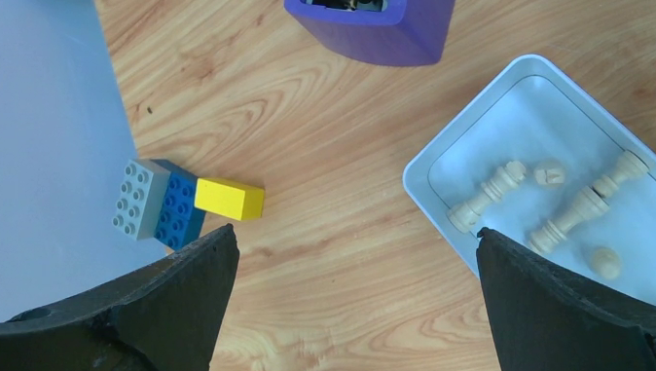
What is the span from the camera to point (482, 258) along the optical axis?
0.139m

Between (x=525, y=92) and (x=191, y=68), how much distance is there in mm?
282

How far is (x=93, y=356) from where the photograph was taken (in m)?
0.072

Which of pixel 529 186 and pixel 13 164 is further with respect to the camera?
pixel 13 164

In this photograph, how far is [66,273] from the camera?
1.209 ft

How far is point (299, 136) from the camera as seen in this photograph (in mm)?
334

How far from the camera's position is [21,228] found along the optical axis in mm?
353

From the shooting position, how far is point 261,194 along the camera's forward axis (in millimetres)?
347

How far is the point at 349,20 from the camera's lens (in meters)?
0.239

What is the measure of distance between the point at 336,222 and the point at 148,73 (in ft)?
0.785

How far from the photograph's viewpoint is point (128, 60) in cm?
42.5

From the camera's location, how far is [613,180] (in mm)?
220

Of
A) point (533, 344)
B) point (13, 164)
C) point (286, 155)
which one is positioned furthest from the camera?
point (13, 164)

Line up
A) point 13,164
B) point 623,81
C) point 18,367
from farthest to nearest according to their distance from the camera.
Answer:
point 13,164, point 623,81, point 18,367

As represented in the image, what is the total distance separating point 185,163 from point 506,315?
336mm

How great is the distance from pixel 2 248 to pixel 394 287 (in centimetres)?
29.7

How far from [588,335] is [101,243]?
0.418 m

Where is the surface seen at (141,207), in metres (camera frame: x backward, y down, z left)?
(-0.368, 0.019, 0.157)

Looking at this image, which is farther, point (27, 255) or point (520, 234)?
point (27, 255)

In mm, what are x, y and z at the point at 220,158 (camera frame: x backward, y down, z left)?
(-374, -24, 92)

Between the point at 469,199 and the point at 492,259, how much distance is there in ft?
0.488

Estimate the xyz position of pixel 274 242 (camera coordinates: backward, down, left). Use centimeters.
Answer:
(-34.9, 4.7, 4.3)

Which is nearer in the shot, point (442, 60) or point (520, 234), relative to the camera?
point (520, 234)
